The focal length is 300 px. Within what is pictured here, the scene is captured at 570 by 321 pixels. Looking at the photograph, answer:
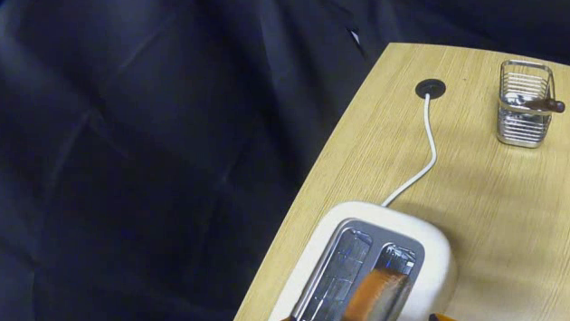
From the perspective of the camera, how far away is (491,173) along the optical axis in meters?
0.339

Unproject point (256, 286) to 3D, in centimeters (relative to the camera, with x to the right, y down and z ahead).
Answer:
(-5.8, 23.8, 45.8)

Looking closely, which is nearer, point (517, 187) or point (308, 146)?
point (517, 187)

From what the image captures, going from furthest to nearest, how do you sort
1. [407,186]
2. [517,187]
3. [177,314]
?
[177,314]
[407,186]
[517,187]

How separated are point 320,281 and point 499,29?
70.6 centimetres

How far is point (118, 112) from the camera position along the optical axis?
1.800 feet

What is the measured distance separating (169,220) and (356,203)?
1.723 feet

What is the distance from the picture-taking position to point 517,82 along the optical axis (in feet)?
1.005

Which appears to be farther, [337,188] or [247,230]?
[247,230]

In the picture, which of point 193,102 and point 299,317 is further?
point 193,102

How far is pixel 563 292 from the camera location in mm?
197

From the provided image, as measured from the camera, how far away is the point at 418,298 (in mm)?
179

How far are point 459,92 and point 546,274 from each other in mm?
366

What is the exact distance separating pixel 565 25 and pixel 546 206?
45.2cm

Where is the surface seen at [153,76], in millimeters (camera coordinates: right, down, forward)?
(-297, -214, 586)

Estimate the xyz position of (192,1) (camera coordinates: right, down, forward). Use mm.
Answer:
(-249, -436, 591)

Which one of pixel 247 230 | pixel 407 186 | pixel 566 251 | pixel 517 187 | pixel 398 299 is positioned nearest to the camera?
pixel 398 299

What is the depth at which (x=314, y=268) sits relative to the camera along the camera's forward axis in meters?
0.247

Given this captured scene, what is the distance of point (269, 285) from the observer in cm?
44.5

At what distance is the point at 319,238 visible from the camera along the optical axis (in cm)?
26.3

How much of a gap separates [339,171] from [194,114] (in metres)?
0.389

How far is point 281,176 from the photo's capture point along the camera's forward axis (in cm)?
90.0

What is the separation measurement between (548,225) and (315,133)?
75.9cm
